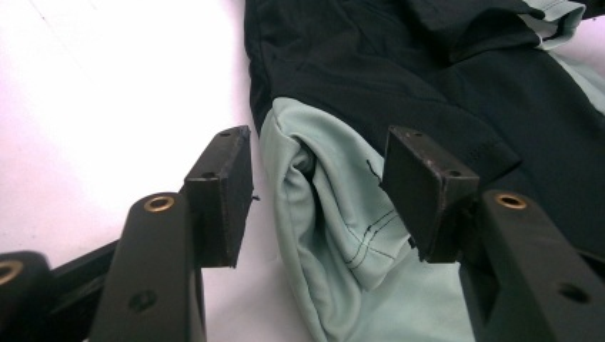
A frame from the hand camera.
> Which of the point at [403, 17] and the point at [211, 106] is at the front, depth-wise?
the point at [211, 106]
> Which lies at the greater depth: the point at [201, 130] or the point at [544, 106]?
the point at [544, 106]
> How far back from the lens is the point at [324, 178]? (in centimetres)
13.3 cm
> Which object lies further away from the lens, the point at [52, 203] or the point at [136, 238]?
the point at [52, 203]
